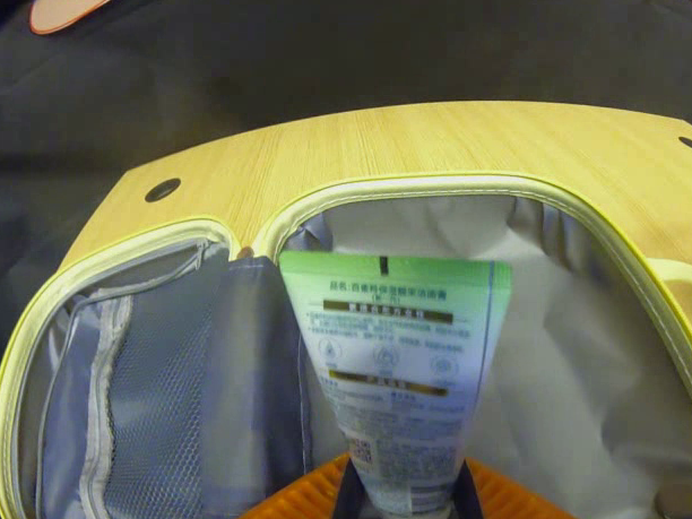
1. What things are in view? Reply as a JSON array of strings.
["green and white tube", "orange gripper fingers", "wood-grain panel with openings", "grey fabric lining", "mesh pocket", "zip"]
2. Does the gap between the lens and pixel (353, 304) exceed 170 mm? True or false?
False.
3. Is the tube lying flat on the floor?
No, the tube is being held up by the gripper.
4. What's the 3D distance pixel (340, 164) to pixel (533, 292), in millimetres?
Just about 277 mm.
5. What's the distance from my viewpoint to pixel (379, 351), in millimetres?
Its depth is about 73 mm.
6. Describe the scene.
A gripper with orange and black parts holds a green and white squeeze tube covered in printed text. Behind it is a wood-grain panel with pale-edged openings lined in grey fabric, and the left one has a mesh pocket with a zip. The area beyond the panel is dark.
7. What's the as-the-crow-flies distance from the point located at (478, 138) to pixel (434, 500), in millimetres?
Somewhere around 435 mm.
